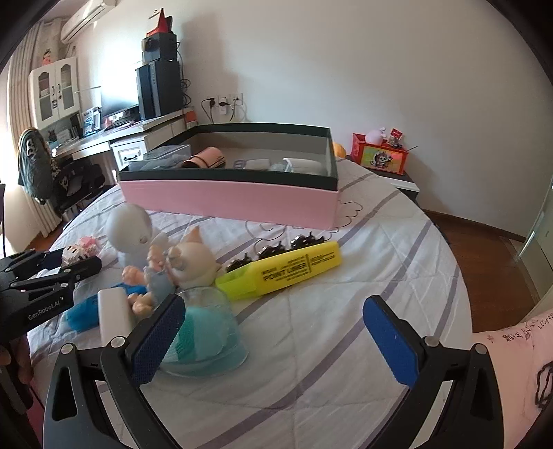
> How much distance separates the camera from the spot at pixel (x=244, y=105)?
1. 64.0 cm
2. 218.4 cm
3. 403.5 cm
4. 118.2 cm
4. 118.2 cm
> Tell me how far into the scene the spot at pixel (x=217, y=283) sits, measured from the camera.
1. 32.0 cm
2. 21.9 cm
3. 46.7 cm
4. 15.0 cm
4. 15.0 cm
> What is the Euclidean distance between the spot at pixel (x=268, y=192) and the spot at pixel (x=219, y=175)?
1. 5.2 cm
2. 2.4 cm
1. 5.2 cm
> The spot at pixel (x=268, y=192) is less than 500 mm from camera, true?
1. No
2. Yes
2. Yes
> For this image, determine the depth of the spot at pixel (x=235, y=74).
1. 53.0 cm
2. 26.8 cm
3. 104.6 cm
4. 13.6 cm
3. 104.6 cm
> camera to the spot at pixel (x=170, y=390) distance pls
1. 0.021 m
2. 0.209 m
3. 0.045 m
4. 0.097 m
4. 0.097 m
